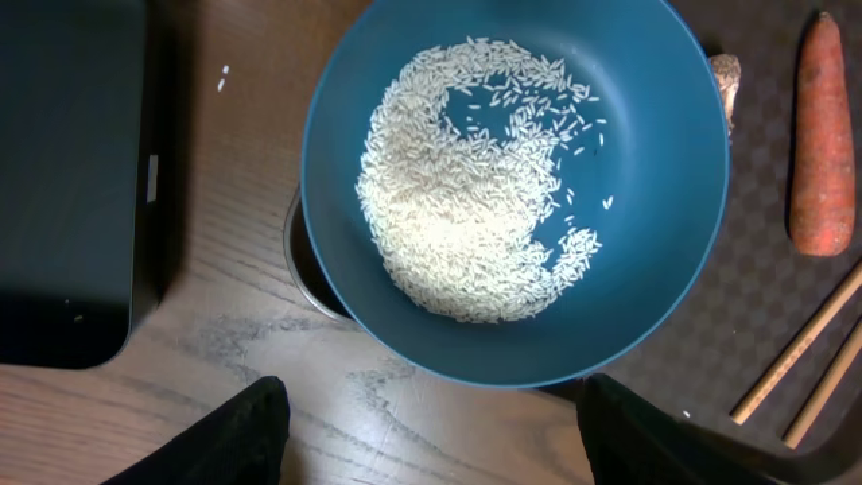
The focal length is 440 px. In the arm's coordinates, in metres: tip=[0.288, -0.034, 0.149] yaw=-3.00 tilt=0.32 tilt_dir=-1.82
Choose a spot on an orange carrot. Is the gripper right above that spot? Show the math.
Orange carrot: at (824, 173)
Where the gripper would land: (398, 262)
Gap right in the picture: about 0.237 m
Gap up in the picture: about 0.051 m
Picture right, in the arm's axes = (cos(yaw), sin(yaw)) = (cos(-3.00), sin(-3.00)) = (-0.990, -0.141)
Picture up, in the arm's axes = (-sin(yaw), cos(yaw)) = (0.141, -0.990)
Move = gap right * picture right + gap up * picture up = 0.237 * (-0.990, -0.141) + 0.051 * (0.141, -0.990) = (-0.227, -0.084) m
Goal = tip + move = (0.288, -0.034) + (-0.227, -0.084) = (0.061, -0.118) m
Distance to move = sqrt((-0.227)^2 + (-0.084)^2) = 0.242 m
Lined up (within 0.02 m)? 0.242 >= 0.02, so no
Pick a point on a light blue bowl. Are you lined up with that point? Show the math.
Light blue bowl: at (624, 41)
Where the gripper would land: (398, 262)
Gap right in the picture: about 0.111 m
Gap up in the picture: about 0.114 m
Picture right, in the arm's axes = (cos(yaw), sin(yaw)) = (cos(-3.00), sin(-3.00)) = (-0.990, -0.141)
Picture up, in the arm's axes = (-sin(yaw), cos(yaw)) = (0.141, -0.990)
Move = gap right * picture right + gap up * picture up = 0.111 * (-0.990, -0.141) + 0.114 * (0.141, -0.990) = (-0.094, -0.129) m
Goal = tip + move = (0.288, -0.034) + (-0.094, -0.129) = (0.194, -0.163) m
Distance to move = sqrt((-0.094)^2 + (-0.129)^2) = 0.160 m
Lined up (within 0.02 m)? 0.160 >= 0.02, so no
